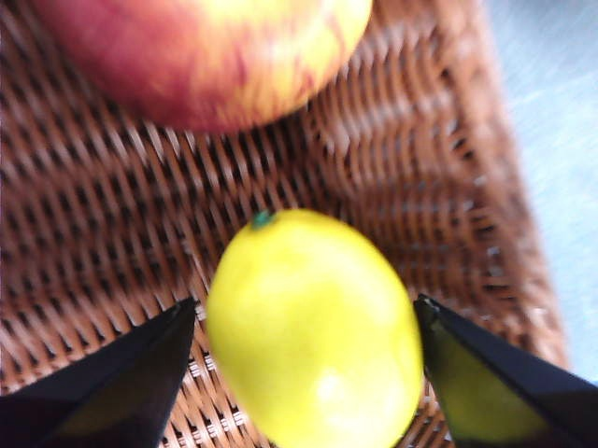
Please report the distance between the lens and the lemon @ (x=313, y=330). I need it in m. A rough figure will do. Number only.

0.10

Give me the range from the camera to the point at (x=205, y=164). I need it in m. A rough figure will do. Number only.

0.14

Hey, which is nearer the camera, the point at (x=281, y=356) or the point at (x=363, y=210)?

point at (x=281, y=356)

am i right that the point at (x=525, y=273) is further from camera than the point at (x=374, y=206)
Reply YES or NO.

NO

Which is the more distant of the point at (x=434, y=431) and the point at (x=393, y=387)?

point at (x=434, y=431)

